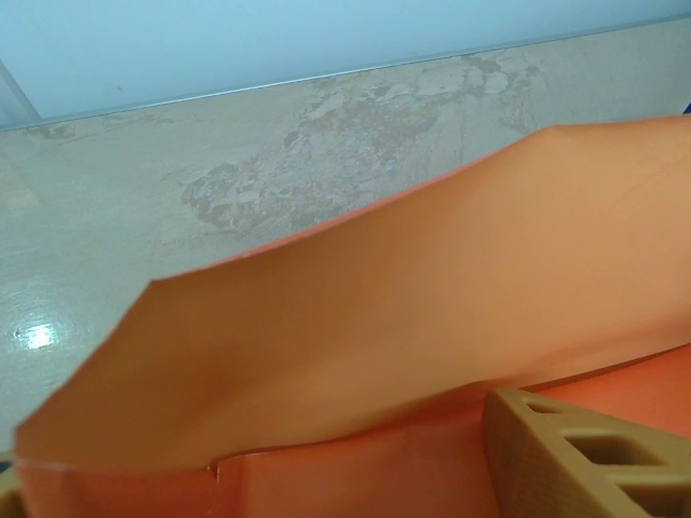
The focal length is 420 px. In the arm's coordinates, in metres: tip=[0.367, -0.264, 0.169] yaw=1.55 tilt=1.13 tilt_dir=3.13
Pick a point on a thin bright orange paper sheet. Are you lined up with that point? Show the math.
Thin bright orange paper sheet: pixel (533, 267)
Going straight down, the gripper lands at: (344, 409)
Gap right in the picture ≈ 0.036 m
Gap up in the picture ≈ 0.016 m
Picture right, in the arm's axes = (cos(yaw), sin(yaw)) = (cos(1.55), sin(1.55)) = (0.021, 1.000)
Picture up, in the arm's axes = (-sin(yaw), cos(yaw)) = (-1.000, 0.021)
Move = gap right · picture right + gap up · picture up = 0.036 · (0.021, 1.000) + 0.016 · (-1.000, 0.021) = (-0.015, 0.036) m
Target = tip + move = (0.367, -0.264) + (-0.015, 0.036) = (0.352, -0.228) m
Distance to move = √((-0.015)² + 0.036²) = 0.039 m
Lined up (within 0.02 m)? 0.039 ≥ 0.02, so no
